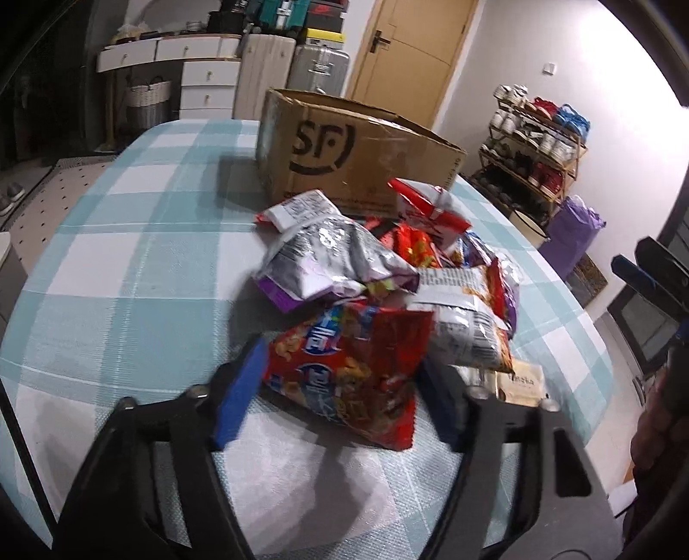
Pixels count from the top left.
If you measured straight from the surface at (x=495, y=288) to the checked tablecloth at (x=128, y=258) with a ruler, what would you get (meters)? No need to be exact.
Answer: 0.33 meters
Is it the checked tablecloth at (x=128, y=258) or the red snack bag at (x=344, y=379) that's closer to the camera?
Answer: the red snack bag
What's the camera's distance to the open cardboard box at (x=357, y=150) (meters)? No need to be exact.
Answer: 0.26 meters
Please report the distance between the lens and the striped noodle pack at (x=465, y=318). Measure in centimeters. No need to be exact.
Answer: 14 centimeters
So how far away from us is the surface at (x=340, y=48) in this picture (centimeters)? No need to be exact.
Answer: 165 centimeters
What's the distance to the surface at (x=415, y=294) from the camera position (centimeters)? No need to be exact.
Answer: 16 centimeters
